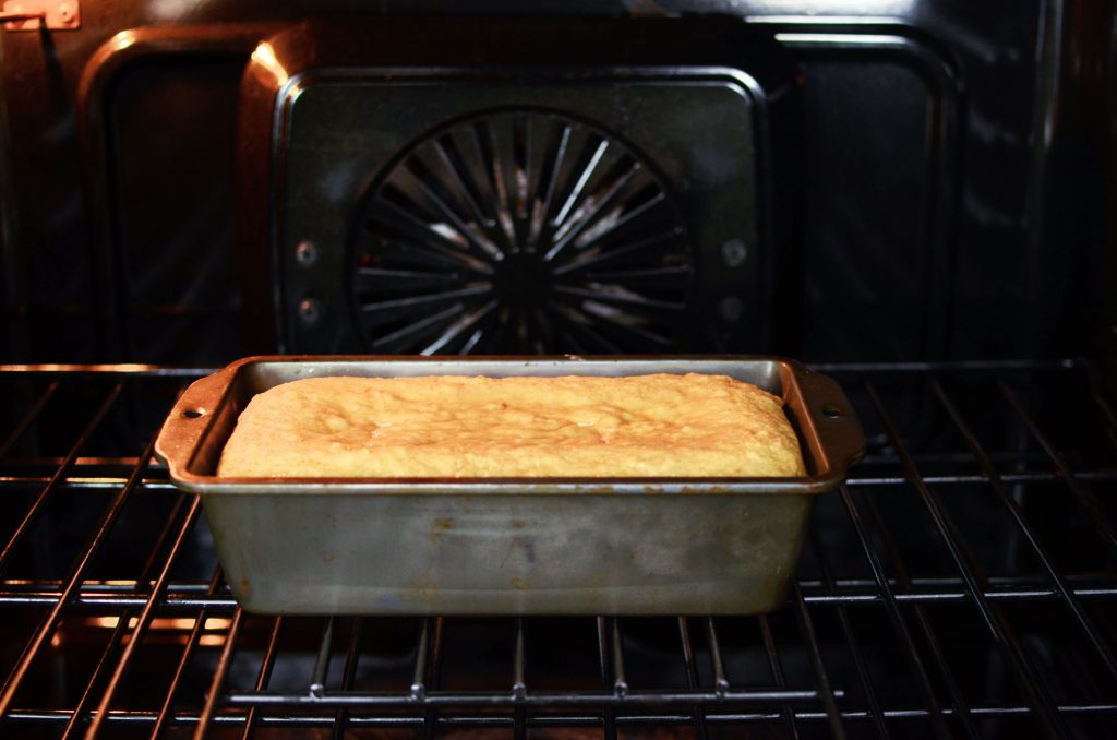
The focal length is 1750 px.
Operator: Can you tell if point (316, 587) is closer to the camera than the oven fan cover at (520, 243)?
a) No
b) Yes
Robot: b
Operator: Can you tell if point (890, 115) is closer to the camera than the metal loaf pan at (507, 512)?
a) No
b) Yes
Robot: a
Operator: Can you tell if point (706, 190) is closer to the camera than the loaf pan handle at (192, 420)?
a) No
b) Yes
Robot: a
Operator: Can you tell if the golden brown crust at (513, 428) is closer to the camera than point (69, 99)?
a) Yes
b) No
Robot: a
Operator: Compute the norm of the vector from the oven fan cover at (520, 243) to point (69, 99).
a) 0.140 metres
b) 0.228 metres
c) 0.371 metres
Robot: b
